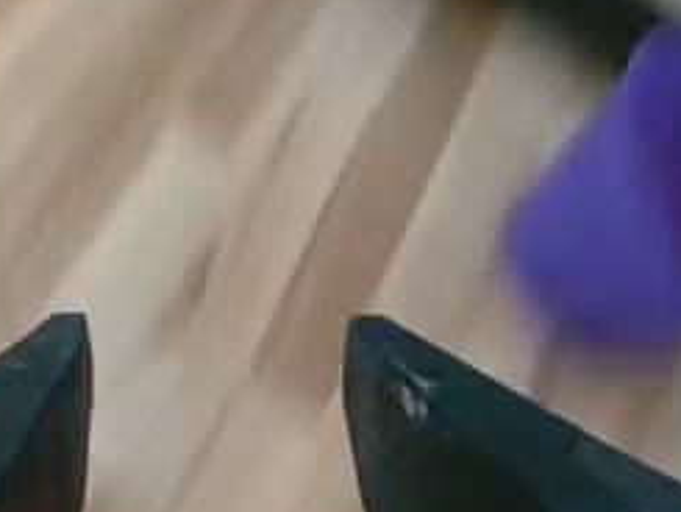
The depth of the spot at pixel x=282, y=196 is forty-seven centimetres.
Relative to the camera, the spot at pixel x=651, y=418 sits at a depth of fifty-one centimetres.
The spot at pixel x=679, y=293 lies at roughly forty-one centimetres from the camera.
